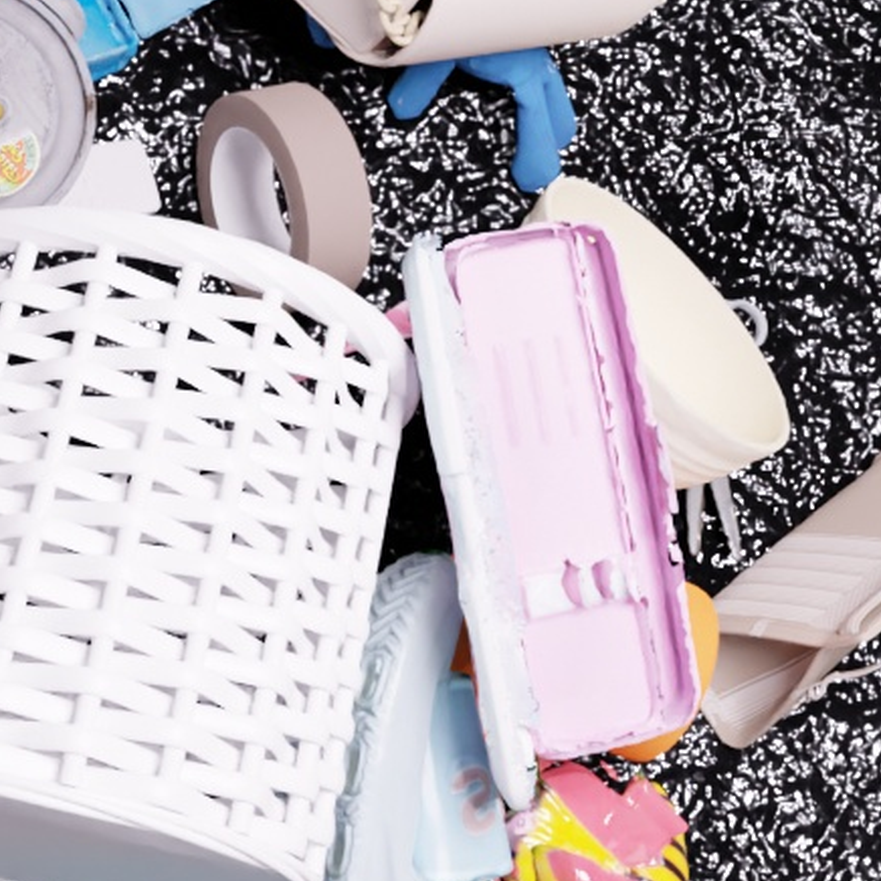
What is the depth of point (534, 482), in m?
0.620
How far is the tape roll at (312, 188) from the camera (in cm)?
77.1
